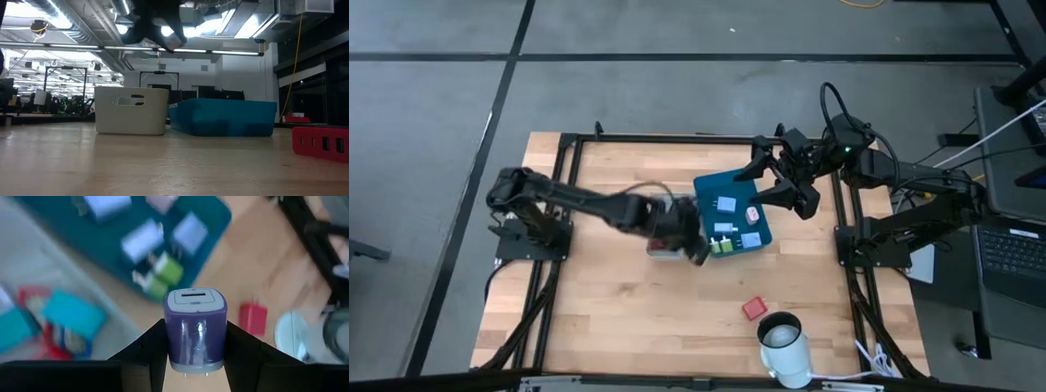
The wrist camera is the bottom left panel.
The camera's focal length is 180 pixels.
Question: length the purple plug block @ (195,325) please
A rough figure will do.
Answer: I'd say 0.04 meters.

Question: Width of the purple plug block @ (195,325) please. A rough figure will do.
Answer: My estimate is 0.03 meters.

